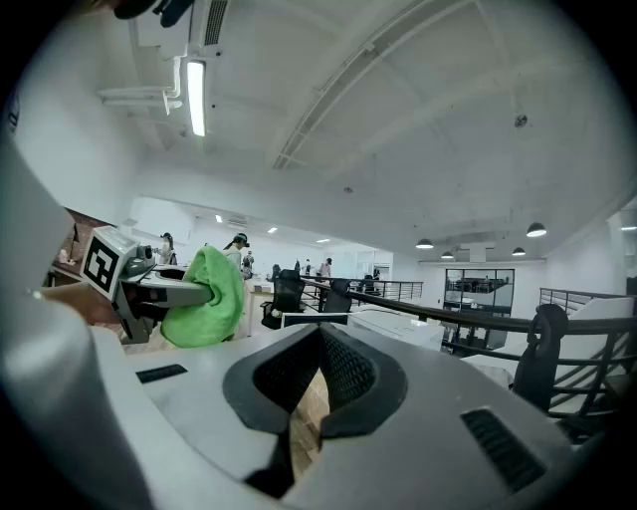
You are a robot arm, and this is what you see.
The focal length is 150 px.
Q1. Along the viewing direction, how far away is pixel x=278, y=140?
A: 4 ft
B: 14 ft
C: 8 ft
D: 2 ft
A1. C

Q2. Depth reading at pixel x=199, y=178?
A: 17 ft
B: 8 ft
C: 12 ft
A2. B

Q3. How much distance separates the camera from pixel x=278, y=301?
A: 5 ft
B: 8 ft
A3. B

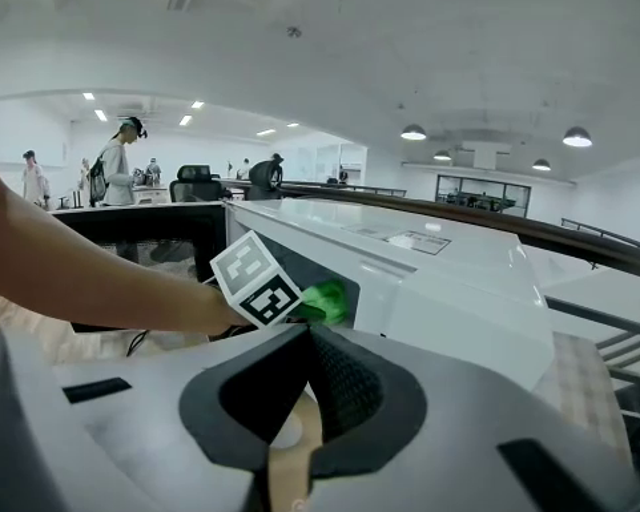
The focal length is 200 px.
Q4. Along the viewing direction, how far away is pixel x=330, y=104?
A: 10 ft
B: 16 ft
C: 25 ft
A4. A

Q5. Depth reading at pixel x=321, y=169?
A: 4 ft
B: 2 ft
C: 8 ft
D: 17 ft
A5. D

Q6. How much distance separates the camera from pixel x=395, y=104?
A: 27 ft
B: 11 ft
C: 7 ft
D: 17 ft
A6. B

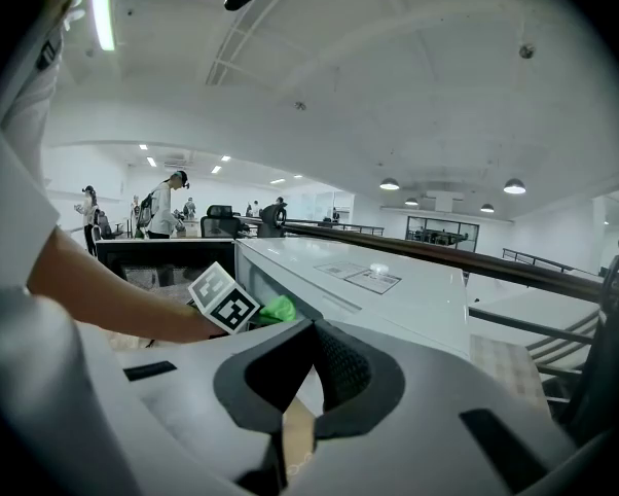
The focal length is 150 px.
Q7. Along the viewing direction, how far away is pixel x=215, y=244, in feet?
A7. 1 ft.

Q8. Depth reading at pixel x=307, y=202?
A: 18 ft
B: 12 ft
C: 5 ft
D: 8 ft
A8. A

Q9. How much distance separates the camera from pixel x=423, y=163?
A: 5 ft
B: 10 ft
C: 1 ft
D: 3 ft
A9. B

